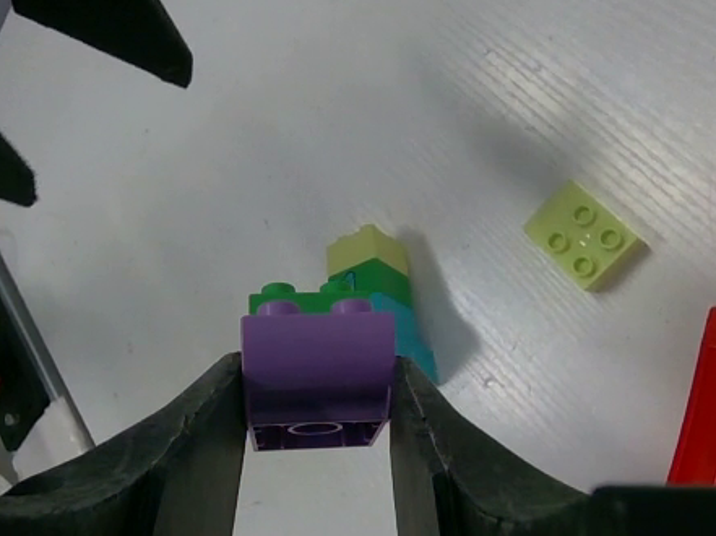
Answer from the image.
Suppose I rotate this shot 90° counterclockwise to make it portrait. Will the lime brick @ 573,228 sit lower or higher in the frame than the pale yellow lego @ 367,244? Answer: higher
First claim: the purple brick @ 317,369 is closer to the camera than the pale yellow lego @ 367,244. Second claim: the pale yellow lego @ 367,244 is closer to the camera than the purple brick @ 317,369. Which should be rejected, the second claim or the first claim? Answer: the second claim
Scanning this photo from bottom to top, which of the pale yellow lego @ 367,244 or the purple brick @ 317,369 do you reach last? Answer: the pale yellow lego
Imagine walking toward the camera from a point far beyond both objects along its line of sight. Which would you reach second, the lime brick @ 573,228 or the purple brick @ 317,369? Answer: the purple brick
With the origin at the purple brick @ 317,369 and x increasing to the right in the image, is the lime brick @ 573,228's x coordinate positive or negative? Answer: positive
